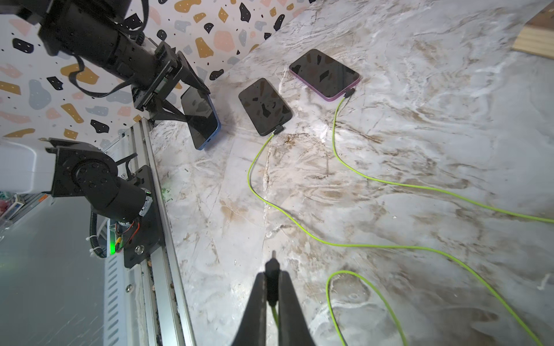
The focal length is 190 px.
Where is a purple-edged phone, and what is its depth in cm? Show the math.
Pixel: (318, 70)
Opposite edges: (312, 89), (335, 60)
Apparent size = √((335 - 312)² + (89 - 60)²) = 37 px
Actual size ≈ 7.4 cm
Depth = focal length · actual size / apparent size = 190 · 7.4 / 37 = 38.0 cm
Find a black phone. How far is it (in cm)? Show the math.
Pixel: (268, 111)
Opposite edges: (249, 116), (279, 96)
Apparent size = √((279 - 249)² + (116 - 96)²) = 36 px
Actual size ≈ 7.1 cm
Depth = focal length · actual size / apparent size = 190 · 7.1 / 36 = 37.5 cm
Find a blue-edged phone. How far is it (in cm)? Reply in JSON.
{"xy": [199, 109], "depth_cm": 40.0}
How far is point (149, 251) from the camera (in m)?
0.310
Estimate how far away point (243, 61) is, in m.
0.528
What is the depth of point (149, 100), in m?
0.325
